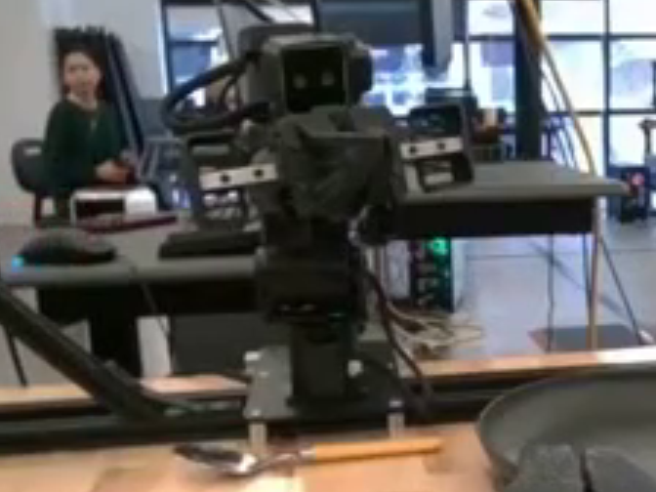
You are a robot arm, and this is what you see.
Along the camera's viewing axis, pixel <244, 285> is 118.7 centimetres out.
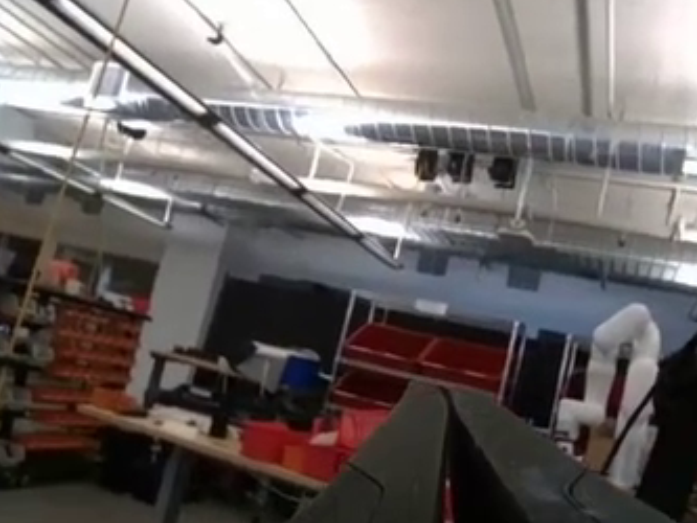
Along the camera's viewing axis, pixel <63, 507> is 375.7 centimetres out.
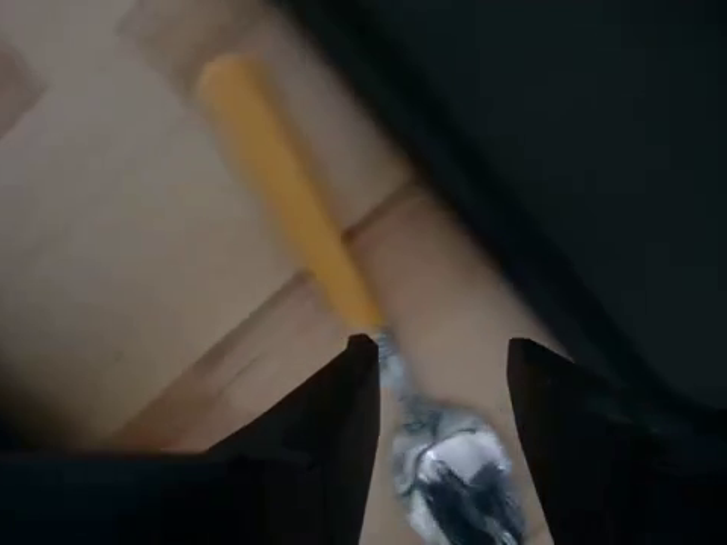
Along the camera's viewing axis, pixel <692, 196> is 16.3 centimetres out.
